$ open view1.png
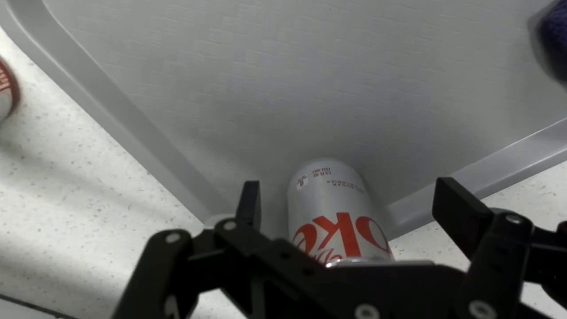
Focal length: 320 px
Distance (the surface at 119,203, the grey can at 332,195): 0.17 meters
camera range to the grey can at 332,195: 0.19 meters
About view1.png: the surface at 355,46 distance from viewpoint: 0.19 meters
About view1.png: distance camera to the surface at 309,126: 0.22 meters
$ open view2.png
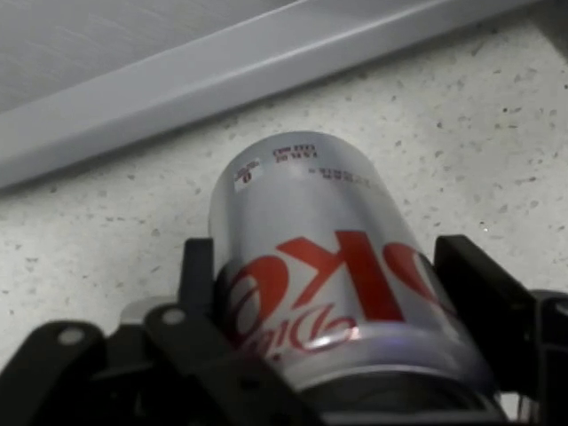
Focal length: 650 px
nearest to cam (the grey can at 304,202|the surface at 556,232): the grey can at 304,202
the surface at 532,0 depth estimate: 0.19 meters
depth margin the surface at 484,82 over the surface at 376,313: 0.09 meters
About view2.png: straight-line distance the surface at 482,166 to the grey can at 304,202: 0.10 meters
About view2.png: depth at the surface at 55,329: 0.11 meters
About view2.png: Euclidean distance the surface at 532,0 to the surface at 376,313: 0.11 meters
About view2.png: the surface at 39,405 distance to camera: 0.09 meters
